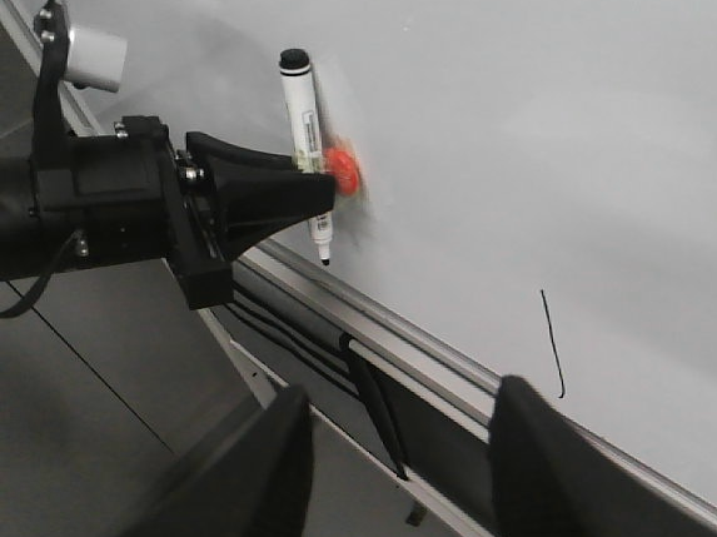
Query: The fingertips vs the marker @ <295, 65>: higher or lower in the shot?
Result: lower
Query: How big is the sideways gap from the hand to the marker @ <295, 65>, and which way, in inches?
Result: 2.0 in to the left
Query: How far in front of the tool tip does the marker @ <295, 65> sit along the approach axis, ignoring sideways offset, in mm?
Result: 220 mm
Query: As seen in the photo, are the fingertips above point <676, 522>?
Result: yes
